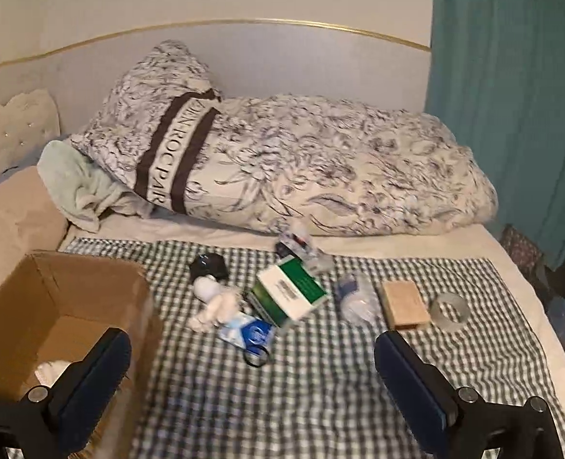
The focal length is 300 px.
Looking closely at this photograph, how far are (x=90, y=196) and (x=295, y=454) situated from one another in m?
0.719

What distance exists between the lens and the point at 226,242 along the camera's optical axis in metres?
0.673

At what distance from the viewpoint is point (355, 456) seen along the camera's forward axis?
288mm

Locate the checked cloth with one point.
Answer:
[311, 399]

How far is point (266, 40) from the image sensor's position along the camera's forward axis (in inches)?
43.81

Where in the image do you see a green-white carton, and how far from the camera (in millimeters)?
[290, 293], 432 millimeters

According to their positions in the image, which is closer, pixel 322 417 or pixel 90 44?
pixel 322 417

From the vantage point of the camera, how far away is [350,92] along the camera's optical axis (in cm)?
122.0

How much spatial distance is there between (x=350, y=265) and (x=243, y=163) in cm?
32.3

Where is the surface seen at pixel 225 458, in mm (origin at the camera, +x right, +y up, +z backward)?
(-61, -274, -274)

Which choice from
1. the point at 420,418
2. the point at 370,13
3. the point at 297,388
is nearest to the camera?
the point at 420,418

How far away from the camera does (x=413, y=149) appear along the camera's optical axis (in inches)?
32.09

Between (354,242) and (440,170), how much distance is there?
0.363 metres

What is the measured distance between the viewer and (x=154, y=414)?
313 mm

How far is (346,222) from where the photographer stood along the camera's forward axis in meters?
0.686

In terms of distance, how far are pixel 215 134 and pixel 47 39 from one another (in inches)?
58.26

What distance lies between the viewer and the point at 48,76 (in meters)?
1.138

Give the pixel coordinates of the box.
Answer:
(61, 327)

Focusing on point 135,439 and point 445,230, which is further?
point 445,230

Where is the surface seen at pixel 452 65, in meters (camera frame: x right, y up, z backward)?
(0.849, 0.806, -1.121)
